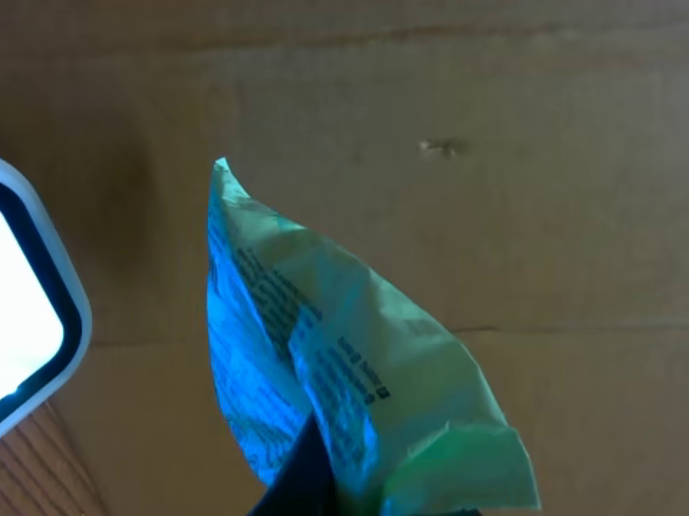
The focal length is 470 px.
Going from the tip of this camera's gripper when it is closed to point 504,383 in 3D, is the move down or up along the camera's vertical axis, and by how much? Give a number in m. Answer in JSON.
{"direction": "down", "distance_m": 0.034}

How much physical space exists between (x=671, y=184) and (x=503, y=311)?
0.093 metres

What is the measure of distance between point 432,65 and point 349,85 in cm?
3.4

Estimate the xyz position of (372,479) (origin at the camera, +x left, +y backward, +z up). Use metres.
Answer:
(-0.004, -0.065, -0.031)

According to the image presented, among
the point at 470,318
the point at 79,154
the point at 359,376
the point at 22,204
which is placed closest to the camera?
the point at 359,376

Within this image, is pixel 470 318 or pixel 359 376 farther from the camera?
pixel 470 318

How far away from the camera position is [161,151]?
0.205 metres

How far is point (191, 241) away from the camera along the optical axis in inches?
8.91

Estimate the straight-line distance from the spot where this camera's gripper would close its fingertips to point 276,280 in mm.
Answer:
35

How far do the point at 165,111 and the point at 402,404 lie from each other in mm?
173

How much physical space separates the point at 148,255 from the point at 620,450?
0.944ft

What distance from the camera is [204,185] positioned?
21.1 cm

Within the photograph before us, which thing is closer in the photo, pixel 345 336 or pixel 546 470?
pixel 345 336

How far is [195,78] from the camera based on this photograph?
0.627 ft

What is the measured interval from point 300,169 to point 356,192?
0.087 ft

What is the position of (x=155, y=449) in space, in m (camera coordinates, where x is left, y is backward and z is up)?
(0.117, -0.294, -0.119)

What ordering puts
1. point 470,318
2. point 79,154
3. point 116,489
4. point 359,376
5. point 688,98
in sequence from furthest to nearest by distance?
point 116,489
point 470,318
point 79,154
point 688,98
point 359,376

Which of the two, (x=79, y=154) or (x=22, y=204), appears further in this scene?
(x=79, y=154)

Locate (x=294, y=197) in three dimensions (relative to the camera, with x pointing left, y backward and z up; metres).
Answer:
(0.022, -0.211, 0.027)

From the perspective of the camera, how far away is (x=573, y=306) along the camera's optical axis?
8.85 inches

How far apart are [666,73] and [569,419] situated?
0.184m

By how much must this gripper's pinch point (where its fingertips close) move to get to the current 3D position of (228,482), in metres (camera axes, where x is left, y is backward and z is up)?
(0.080, -0.213, -0.113)

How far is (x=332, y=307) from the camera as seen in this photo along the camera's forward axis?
87 millimetres

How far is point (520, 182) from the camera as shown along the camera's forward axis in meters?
0.199

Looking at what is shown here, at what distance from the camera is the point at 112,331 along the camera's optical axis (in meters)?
0.252

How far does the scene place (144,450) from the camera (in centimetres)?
29.3

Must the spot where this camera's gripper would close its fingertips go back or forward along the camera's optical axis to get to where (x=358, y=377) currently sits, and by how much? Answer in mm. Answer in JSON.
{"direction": "back", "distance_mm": 19}
